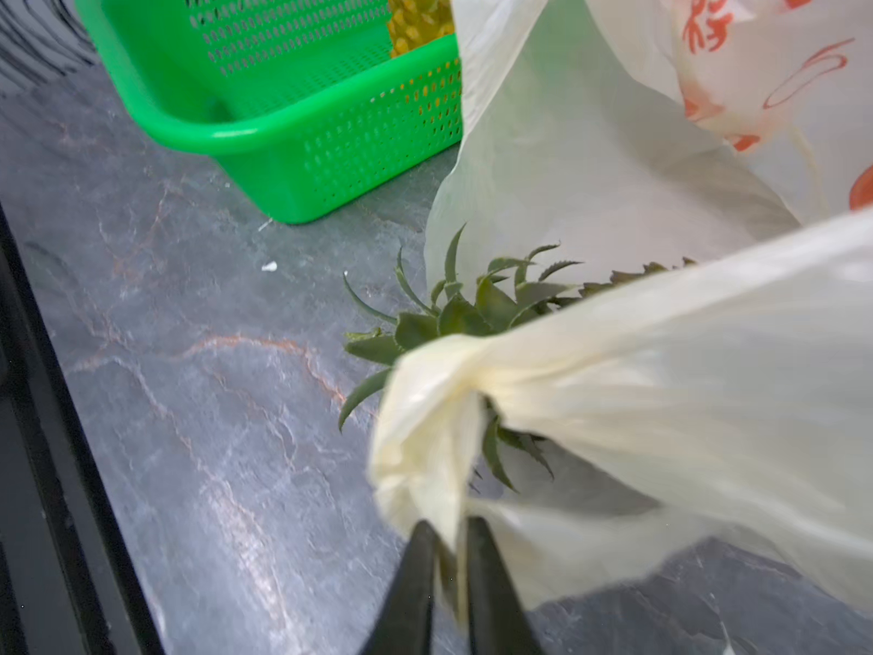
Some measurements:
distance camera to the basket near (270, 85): 36.7 cm
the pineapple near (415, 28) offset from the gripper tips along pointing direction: 25.9 cm
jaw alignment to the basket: left 18.4 cm, up 12.6 cm
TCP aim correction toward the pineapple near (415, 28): left 2.8 cm, up 14.9 cm
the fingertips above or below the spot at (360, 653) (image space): above
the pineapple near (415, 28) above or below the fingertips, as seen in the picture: above
